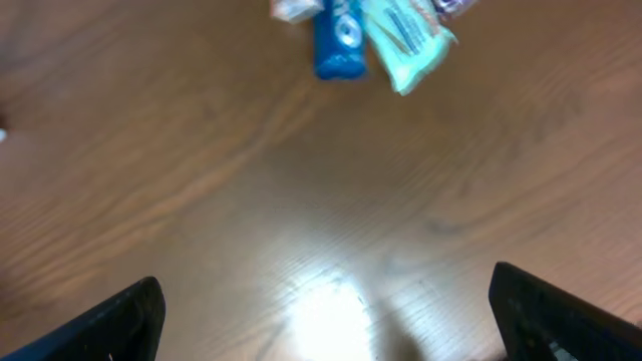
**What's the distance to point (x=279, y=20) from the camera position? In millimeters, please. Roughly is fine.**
363 mm

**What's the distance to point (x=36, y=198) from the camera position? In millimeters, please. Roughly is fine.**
380 mm

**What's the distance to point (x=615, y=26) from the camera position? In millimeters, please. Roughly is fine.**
370 mm

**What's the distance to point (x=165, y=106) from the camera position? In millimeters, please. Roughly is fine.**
372 mm

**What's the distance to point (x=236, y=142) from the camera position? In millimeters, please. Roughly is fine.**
377 mm

